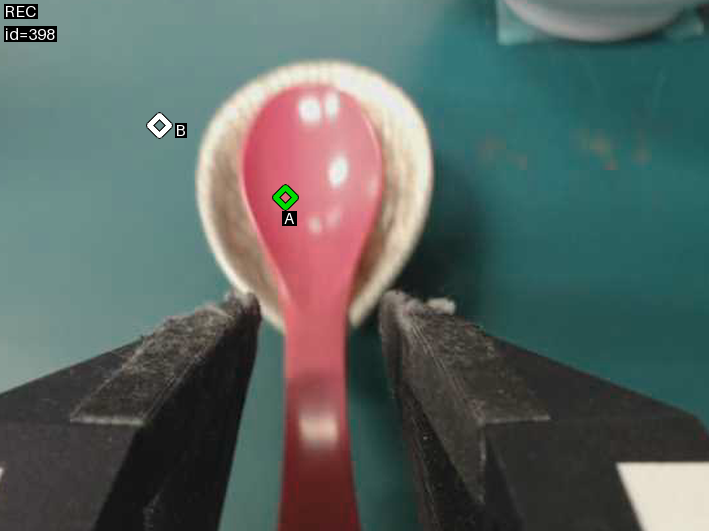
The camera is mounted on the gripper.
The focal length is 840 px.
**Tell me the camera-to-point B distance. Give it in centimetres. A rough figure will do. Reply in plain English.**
28cm or so.

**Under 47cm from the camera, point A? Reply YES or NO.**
YES

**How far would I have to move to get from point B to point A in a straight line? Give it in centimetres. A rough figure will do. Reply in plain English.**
The distance is about 8cm.

